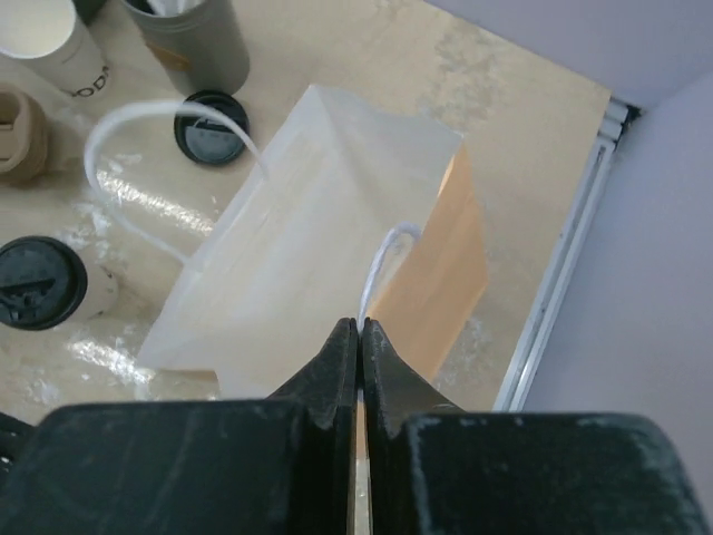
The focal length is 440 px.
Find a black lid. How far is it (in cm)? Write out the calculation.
Location: (42, 273)
Edge pixels: (43, 236), (43, 329)
Size in pixels = 329 - 236 = 93 px
True size ≈ 8.7 cm
Depth = focal length × true size / size in pixels = 440 × 8.7 / 93 = 41.2 cm
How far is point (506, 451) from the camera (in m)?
0.03
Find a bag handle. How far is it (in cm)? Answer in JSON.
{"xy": [117, 117], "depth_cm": 54.4}
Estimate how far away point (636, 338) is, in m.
0.44
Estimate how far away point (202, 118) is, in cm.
54.9
